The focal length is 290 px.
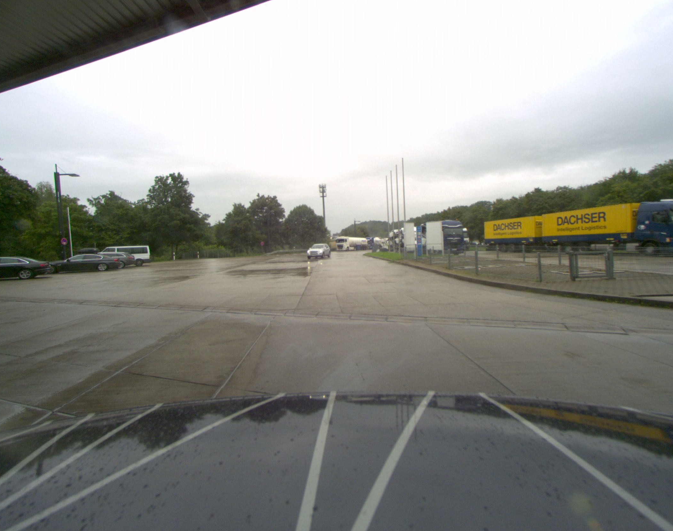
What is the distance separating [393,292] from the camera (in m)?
9.77

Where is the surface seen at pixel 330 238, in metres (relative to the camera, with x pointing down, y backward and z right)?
(-6.93, -73.27, -1.71)

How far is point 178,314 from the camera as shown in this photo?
24.5 feet

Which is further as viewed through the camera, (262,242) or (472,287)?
(262,242)

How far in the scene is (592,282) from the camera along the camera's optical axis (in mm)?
8998

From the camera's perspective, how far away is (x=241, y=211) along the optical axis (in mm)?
54355

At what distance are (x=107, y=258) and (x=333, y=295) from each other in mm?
22219

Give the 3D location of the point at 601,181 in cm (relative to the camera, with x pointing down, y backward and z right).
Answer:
(-1156, -3934, 3616)

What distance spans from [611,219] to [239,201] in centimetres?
5262

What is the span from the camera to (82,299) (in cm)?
991

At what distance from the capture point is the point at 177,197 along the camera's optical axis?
134ft

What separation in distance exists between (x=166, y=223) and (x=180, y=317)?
127 feet

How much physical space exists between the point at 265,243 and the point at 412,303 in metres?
49.4

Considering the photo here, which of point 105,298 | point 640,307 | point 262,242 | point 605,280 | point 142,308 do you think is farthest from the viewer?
point 262,242

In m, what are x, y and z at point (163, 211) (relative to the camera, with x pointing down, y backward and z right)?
(-7.43, -39.30, -23.80)

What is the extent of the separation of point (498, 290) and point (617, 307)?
2933mm

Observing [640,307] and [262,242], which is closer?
[640,307]

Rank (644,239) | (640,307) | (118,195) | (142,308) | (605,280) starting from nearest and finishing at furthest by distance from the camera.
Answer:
1. (640,307)
2. (142,308)
3. (605,280)
4. (644,239)
5. (118,195)

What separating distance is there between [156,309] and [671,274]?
15.6 meters

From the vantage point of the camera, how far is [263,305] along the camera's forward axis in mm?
8184

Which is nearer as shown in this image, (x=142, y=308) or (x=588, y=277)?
(x=142, y=308)

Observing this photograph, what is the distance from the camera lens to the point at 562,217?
27.3 meters

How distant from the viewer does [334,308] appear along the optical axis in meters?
7.63
